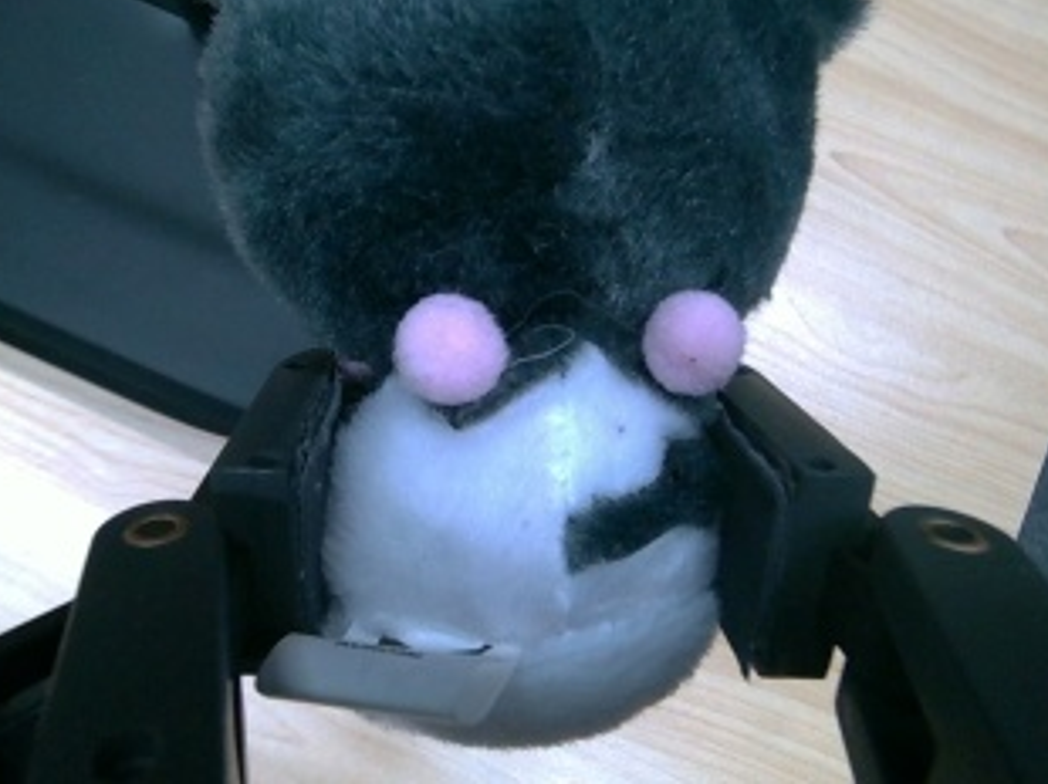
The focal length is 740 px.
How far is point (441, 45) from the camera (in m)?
0.07
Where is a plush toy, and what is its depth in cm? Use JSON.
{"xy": [512, 143], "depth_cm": 7.2}
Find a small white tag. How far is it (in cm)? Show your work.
Pixel: (441, 687)
Edge pixels: (258, 673), (501, 687)
Size in pixels = sqrt((501 - 258)^2 + (687 - 673)^2) = 243 px
Actual size ≈ 2.5 cm
Depth = focal length * actual size / size in pixels = 740 * 2.5 / 243 = 7.6 cm
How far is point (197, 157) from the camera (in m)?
0.29
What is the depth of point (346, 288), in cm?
7.7
